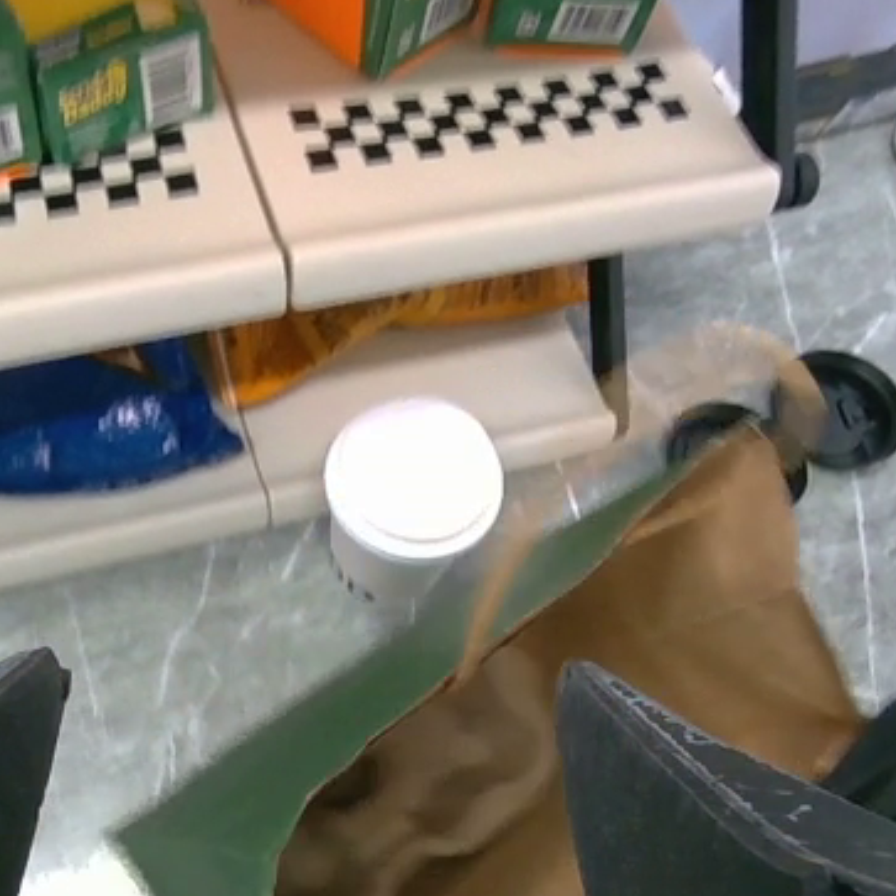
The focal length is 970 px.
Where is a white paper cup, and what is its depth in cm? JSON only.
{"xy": [413, 477], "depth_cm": 47.8}
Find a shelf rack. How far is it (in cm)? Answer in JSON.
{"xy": [331, 186], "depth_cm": 40.3}
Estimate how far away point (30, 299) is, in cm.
36.4
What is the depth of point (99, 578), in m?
0.564
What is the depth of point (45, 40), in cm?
35.5
